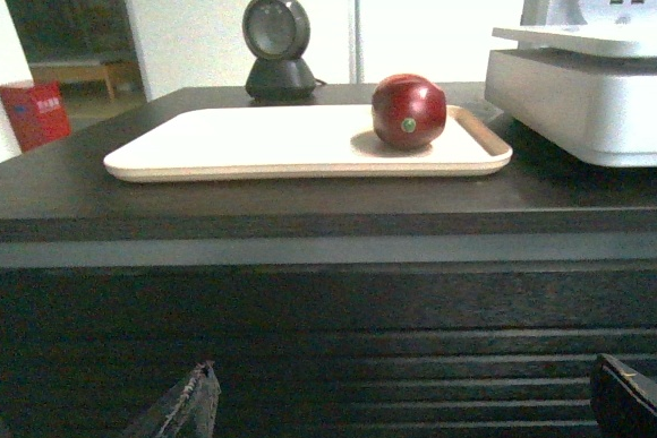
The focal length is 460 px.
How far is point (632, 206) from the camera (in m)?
0.27
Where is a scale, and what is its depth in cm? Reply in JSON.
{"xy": [605, 101], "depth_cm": 27.6}
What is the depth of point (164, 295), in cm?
30.8
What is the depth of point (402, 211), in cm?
27.3
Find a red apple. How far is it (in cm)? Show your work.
Pixel: (408, 111)
Endpoints: (409, 74), (409, 151)
Size in the image = 151 − 74 = 77 px
Actual size ≈ 5.8 cm
Distance = focal length × actual size / size in the image = 460 × 5.8 / 77 = 34.6 cm
